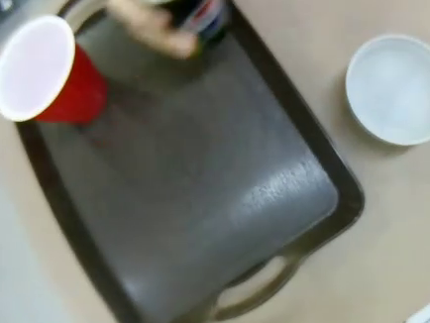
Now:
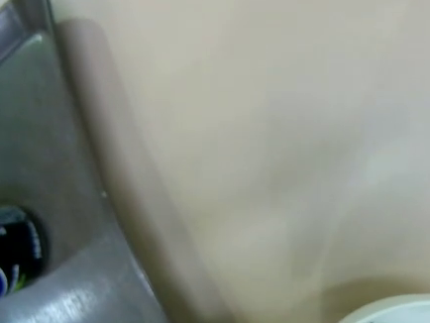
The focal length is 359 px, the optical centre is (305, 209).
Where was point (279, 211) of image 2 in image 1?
[301, 31]
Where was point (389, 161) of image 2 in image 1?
[343, 13]
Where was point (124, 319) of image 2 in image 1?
[232, 83]
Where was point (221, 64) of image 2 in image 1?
out of view
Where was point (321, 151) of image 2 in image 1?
[314, 9]
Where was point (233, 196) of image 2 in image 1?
[281, 27]
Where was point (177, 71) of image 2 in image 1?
out of view
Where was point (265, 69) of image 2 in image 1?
out of view
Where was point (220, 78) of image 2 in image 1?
out of view
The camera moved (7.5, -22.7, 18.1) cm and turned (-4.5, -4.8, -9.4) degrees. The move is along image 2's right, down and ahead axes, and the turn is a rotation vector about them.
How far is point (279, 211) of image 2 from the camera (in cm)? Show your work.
Match in image 1: (301, 31)
Lens distortion: too large to triangulate
Depth by eye ≈ 17.5 cm
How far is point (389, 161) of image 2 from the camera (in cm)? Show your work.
Match in image 1: (343, 13)
Lens distortion: too large to triangulate
Depth by eye ≈ 17.9 cm
